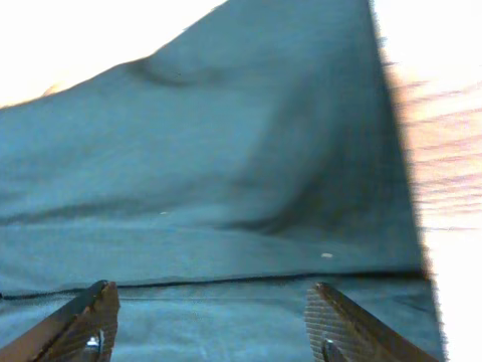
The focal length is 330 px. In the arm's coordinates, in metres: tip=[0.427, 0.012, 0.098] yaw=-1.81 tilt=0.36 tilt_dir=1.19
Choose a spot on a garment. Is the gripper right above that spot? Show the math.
Garment: pixel (195, 180)
Spot straight below the gripper: (275, 177)
Error right in the picture ≈ -0.051 m
Error up in the picture ≈ -0.009 m
Picture right, in the arm's axes = (cos(yaw), sin(yaw)) = (cos(-1.81), sin(-1.81)) = (-0.237, -0.972)
Picture up, in the arm's axes = (-sin(yaw), cos(yaw)) = (0.972, -0.237)
Move = error right × picture right + error up × picture up = -0.051 × (-0.237, -0.972) + (-0.009) × (0.972, -0.237) = (0.003, 0.052) m
Target = tip + move = (0.427, 0.012) + (0.003, 0.052) = (0.430, 0.064) m
Length of the move = √(0.003² + 0.052²) = 0.052 m
Lined up (within 0.02 m)? 0.052 ≥ 0.02, so no
